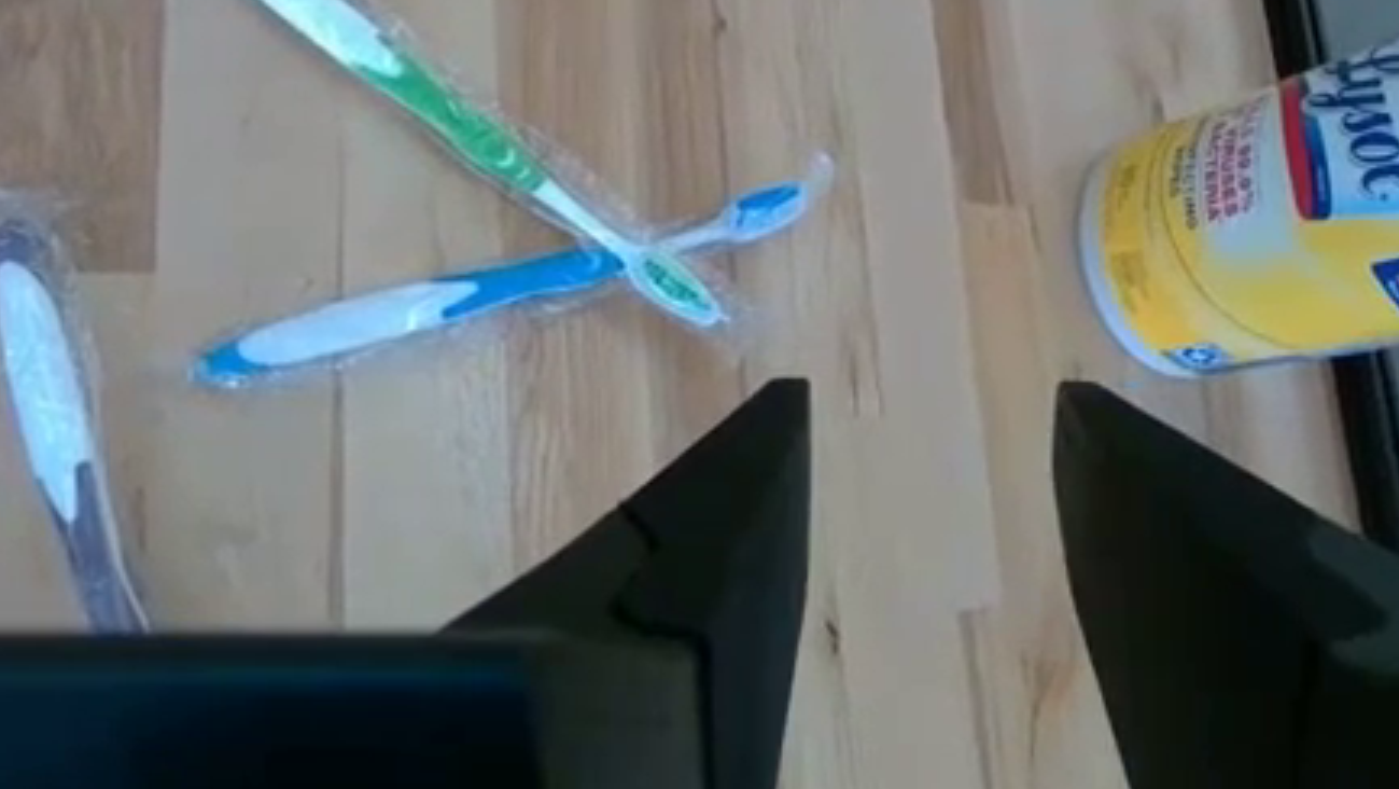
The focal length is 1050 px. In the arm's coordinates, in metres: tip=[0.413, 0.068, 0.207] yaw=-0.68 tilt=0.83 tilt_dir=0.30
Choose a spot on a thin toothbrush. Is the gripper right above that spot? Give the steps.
Thin toothbrush: at (405, 308)
Going straight down, the gripper lands at: (458, 515)
Offset right in the picture ~ -0.021 m
Offset up in the picture ~ 0.054 m
Picture right, in the arm's axes = (cos(yaw), sin(yaw)) = (cos(-0.68), sin(-0.68)) = (0.778, -0.629)
Picture up, in the arm's axes = (-sin(yaw), cos(yaw)) = (0.629, 0.778)
Move = offset right * picture right + offset up * picture up = -0.021 * (0.778, -0.629) + 0.054 * (0.629, 0.778) = (0.018, 0.055) m
New position = tip + move = (0.413, 0.068) + (0.018, 0.055) = (0.431, 0.123) m
Length of the move = sqrt(0.018**2 + 0.055**2) = 0.058 m
Lined up (within 0.02 m)? 0.058 >= 0.02, so no
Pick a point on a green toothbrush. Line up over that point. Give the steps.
Green toothbrush: at (340, 30)
Going straight down, the gripper lands at: (458, 515)
Offset right in the picture ~ -0.048 m
Offset up in the picture ~ 0.130 m
Picture right, in the arm's axes = (cos(yaw), sin(yaw)) = (cos(-0.68), sin(-0.68)) = (0.778, -0.629)
Picture up, in the arm's axes = (-sin(yaw), cos(yaw)) = (0.629, 0.778)
Move = offset right * picture right + offset up * picture up = -0.048 * (0.778, -0.629) + 0.130 * (0.629, 0.778) = (0.044, 0.131) m
New position = tip + move = (0.413, 0.068) + (0.044, 0.131) = (0.457, 0.199) m
Length of the move = sqrt(0.044**2 + 0.131**2) = 0.138 m
Already lined up (within 0.02 m)? 0.138 >= 0.02, so no
